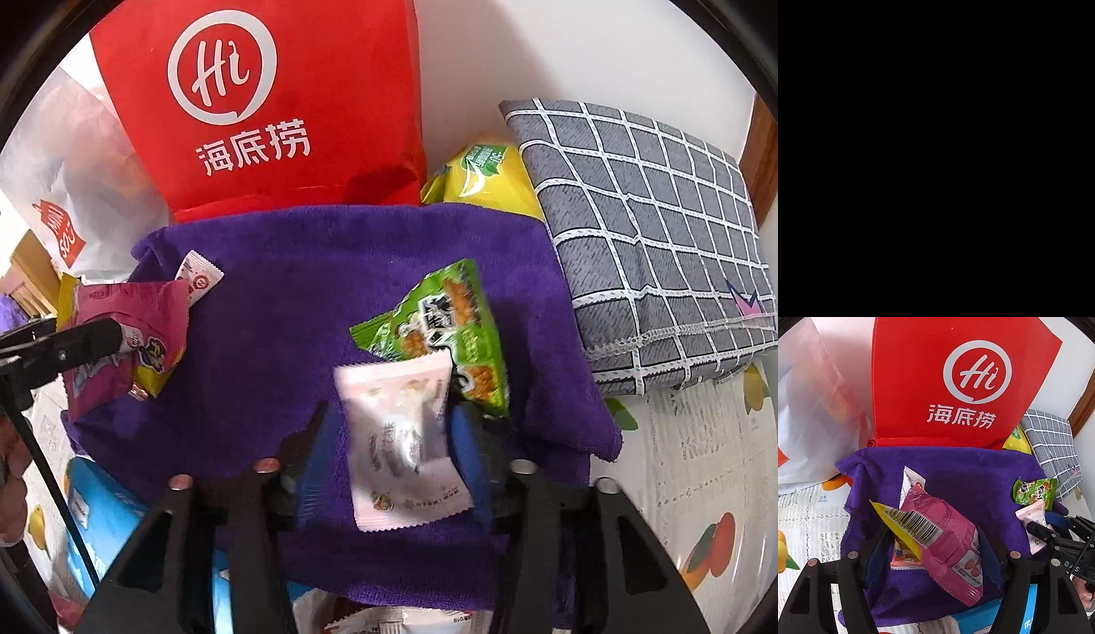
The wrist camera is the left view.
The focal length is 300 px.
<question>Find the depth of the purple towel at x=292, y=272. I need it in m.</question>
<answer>approximately 0.203 metres</answer>
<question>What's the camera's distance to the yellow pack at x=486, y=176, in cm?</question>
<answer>approximately 18.1 centimetres</answer>
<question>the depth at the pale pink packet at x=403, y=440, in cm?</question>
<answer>approximately 9.6 centimetres</answer>
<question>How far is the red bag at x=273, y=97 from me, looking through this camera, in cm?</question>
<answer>approximately 12.4 centimetres</answer>
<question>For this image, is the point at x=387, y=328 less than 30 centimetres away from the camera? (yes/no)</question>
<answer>yes</answer>
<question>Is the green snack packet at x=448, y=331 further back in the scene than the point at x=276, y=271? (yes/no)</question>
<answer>no</answer>
